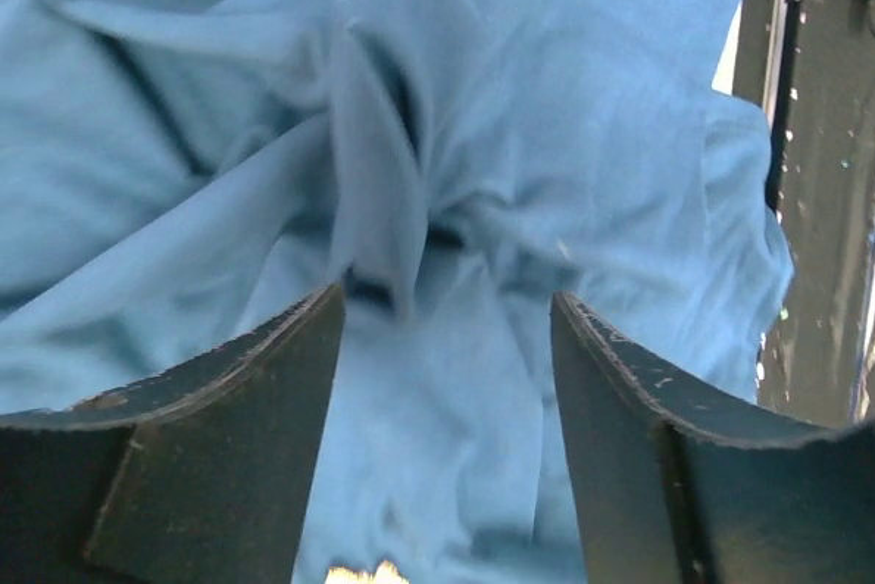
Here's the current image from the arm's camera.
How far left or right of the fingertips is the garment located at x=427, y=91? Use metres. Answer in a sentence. The lateral shift required before the jaws line up with the garment located at x=427, y=91 is 0.006 meters to the left.
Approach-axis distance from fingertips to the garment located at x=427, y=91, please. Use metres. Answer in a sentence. The forward distance from the fingertips along the approach axis to the garment located at x=427, y=91 is 0.052 meters.
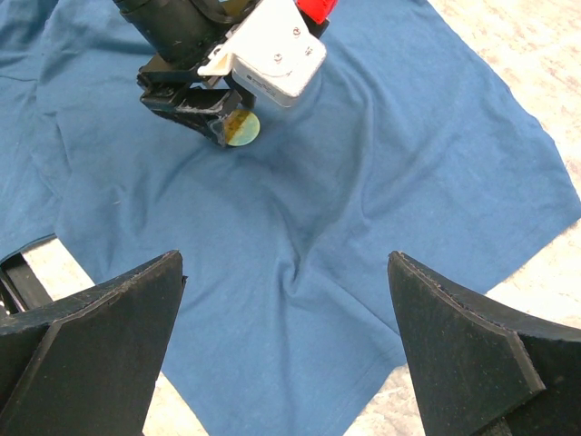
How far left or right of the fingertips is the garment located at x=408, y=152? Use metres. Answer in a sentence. The lateral shift required before the jaws line up with the garment located at x=408, y=152 is 0.118 meters to the right.
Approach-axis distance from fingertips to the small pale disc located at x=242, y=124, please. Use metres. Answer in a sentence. The forward distance from the fingertips along the approach axis to the small pale disc located at x=242, y=124 is 0.220 meters.
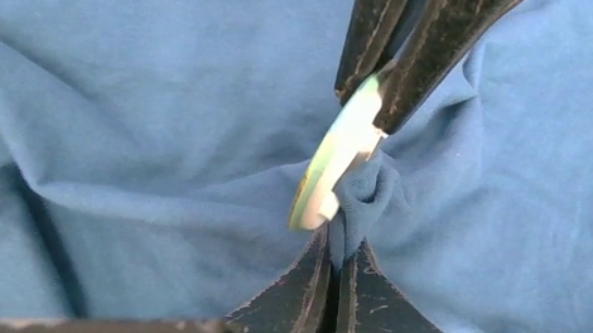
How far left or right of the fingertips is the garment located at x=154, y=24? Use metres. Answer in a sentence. The lateral shift required before the jaws line up with the garment located at x=154, y=24 is 0.092 meters to the left.
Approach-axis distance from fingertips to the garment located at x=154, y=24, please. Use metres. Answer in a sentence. The forward distance from the fingertips along the approach axis to the garment located at x=154, y=24 is 0.117 meters.
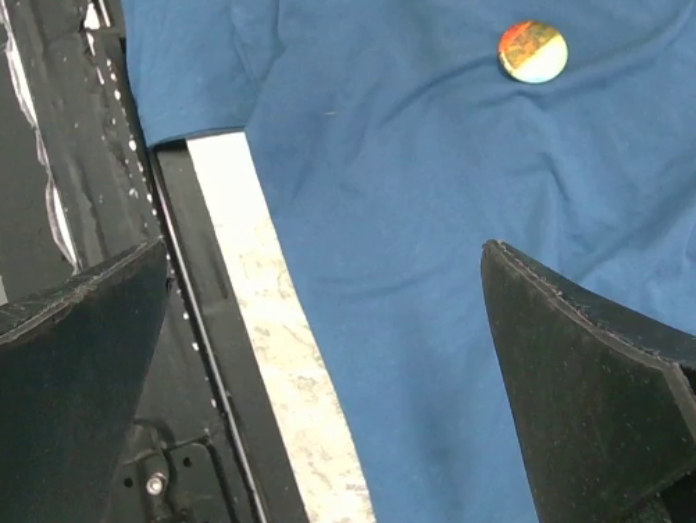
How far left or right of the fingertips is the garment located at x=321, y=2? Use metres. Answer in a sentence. The lateral shift required before the jaws line up with the garment located at x=321, y=2 is 0.011 meters to the left.
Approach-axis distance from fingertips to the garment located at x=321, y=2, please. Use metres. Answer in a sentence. The forward distance from the fingertips along the approach axis to the garment located at x=321, y=2 is 0.249 meters.
